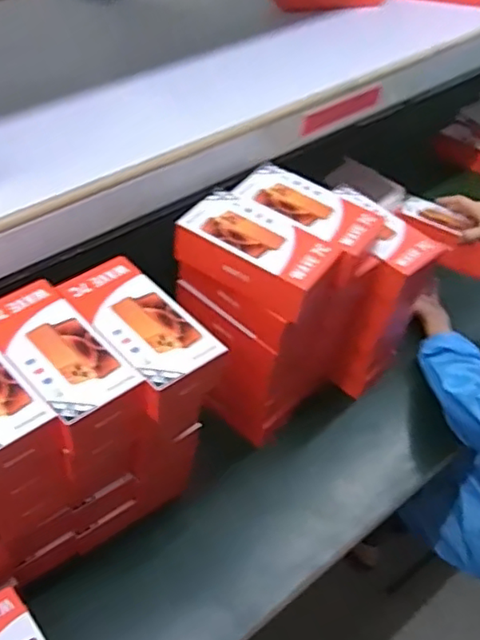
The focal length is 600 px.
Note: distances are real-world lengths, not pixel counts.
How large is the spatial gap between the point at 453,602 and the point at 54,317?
150.6 centimetres

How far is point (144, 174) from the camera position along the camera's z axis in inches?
28.98

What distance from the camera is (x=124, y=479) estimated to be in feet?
2.436

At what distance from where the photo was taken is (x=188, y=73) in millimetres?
916

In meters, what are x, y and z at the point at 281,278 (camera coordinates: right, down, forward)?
(0.047, -0.043, 0.727)

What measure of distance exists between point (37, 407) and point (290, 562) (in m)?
0.460

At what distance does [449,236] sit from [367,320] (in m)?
0.319

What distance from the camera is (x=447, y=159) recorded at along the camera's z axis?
168.4 centimetres

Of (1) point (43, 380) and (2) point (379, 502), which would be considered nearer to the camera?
(1) point (43, 380)

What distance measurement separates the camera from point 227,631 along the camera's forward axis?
0.737 metres

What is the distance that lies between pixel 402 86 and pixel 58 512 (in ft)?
2.739

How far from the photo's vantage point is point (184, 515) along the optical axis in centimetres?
85.9

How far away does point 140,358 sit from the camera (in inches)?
23.63

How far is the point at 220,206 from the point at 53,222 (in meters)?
0.220

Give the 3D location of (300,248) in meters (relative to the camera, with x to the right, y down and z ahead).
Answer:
(0.071, -0.080, 0.758)

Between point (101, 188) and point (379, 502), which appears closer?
point (101, 188)

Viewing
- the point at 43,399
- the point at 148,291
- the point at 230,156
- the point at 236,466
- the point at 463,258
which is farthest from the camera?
the point at 463,258

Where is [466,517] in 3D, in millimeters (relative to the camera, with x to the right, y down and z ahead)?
(430, 377, 1129)

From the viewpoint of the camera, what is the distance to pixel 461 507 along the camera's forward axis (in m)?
1.149

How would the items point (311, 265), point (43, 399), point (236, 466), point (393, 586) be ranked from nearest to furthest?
1. point (43, 399)
2. point (311, 265)
3. point (236, 466)
4. point (393, 586)

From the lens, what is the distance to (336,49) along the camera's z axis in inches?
41.03

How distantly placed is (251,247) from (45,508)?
389 mm

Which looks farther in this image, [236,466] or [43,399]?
[236,466]
